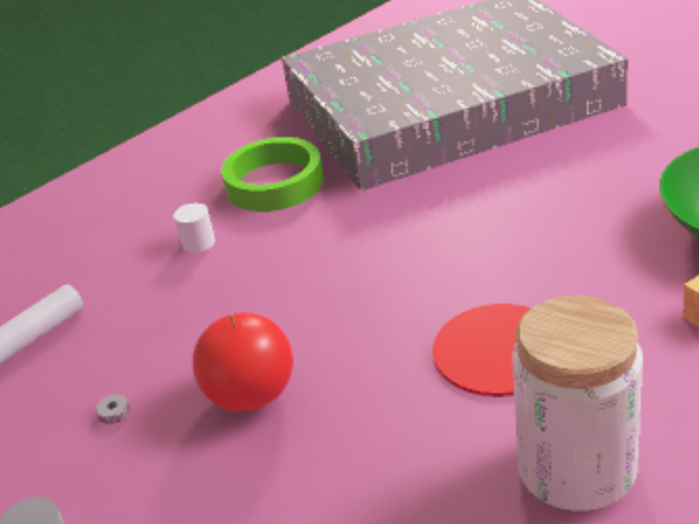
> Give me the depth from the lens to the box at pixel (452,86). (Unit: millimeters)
1022 mm.
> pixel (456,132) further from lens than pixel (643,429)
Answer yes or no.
yes
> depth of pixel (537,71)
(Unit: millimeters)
Roughly 1023 mm from the viewpoint.
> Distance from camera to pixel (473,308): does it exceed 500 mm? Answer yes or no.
yes
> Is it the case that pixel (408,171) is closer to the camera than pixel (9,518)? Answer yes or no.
no
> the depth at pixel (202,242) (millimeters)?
941 mm from the camera.
